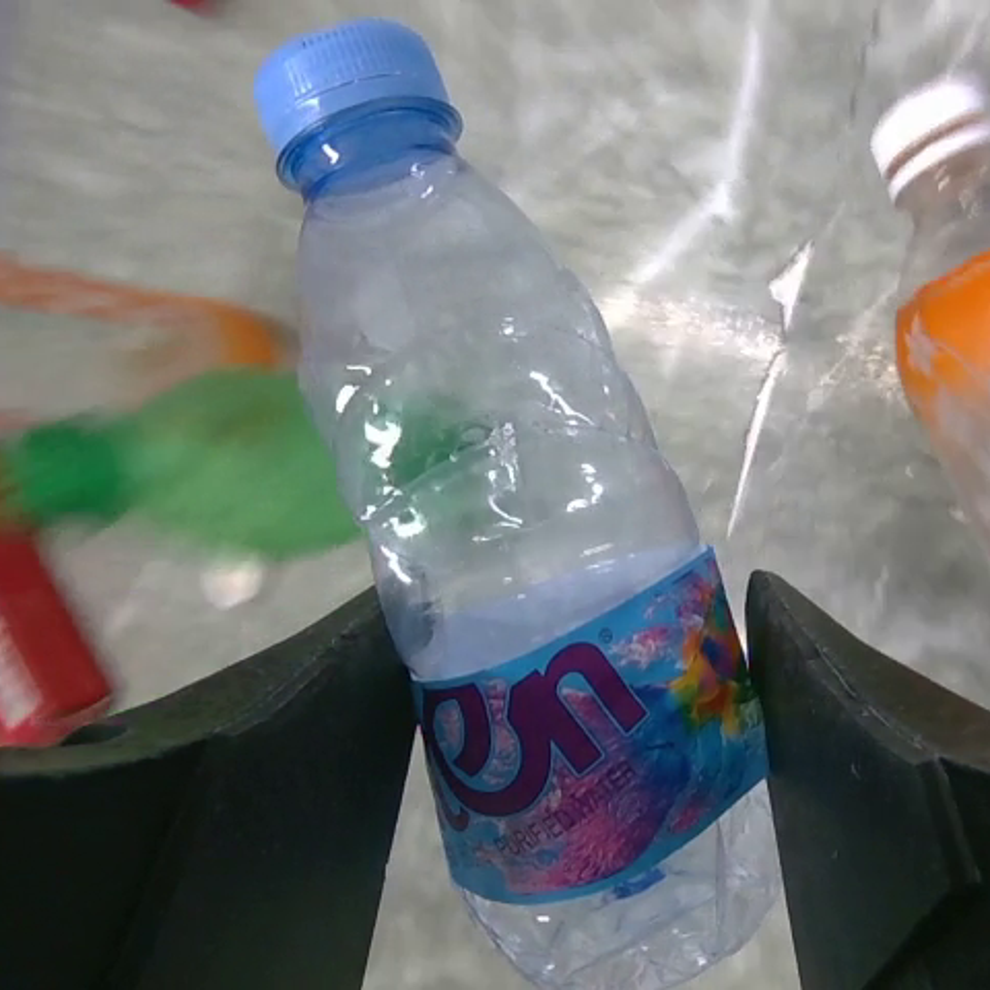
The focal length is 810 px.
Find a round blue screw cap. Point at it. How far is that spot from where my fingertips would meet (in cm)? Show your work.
Where the fingertips would meet: pixel (586, 591), depth: about 14.9 cm
Round blue screw cap: pixel (368, 60), depth: about 12.6 cm
Forward = object depth - fingertip depth = 12.6 - 14.9 = -2.3 cm
Right of the fingertips: about -3.3 cm
Down from the fingertips: about -8.6 cm
Straight-line distance = sqrt(forward^2 + right^2 + down^2) = sqrt((-2.3)^2 + (-3.3)^2 + (-8.6)^2) = 9.5 cm
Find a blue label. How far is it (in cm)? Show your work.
Position in the image: (584, 757)
Edge pixels: (442, 821), (748, 681)
Span in pixels = sqrt((748 - 442)^2 + (821 - 681)^2) = 337 px
Real span: about 5.1 cm
Depth = focal length * real span / span in pixels = 810 * 5.1 / 337 = 12.3 cm
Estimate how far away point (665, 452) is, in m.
0.291
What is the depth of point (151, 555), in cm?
42.8
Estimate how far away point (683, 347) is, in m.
0.286
